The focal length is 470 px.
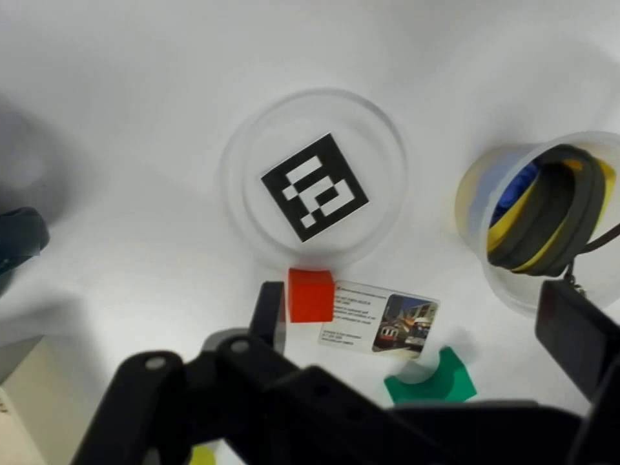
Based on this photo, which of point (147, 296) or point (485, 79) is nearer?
point (485, 79)

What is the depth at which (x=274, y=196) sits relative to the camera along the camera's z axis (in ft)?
1.060

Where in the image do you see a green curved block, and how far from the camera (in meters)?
(440, 385), 0.366 meters

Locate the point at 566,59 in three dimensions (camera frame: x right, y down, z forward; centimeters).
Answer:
(17.5, -11.8, 31.8)

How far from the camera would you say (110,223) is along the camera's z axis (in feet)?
1.050

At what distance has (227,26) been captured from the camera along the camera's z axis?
0.291 meters

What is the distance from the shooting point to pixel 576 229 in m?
0.283

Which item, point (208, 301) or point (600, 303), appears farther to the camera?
point (208, 301)

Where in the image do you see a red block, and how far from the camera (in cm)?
(311,296), 31.7 cm

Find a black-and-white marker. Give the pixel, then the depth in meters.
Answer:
[314,186], 0.325 meters

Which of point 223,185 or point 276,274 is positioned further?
point 276,274

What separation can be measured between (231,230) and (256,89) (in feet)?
0.313

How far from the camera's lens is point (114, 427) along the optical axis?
3.48 inches

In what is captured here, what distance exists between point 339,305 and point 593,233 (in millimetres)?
176

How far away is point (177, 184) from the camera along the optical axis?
31.6 cm

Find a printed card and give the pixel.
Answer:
(354, 316)

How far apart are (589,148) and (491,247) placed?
82 millimetres

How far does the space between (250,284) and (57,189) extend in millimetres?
140

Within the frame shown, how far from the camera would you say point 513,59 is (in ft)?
1.031

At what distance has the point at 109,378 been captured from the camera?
0.354 metres

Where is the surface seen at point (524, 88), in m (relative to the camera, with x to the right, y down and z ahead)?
(0.147, -0.099, 0.321)
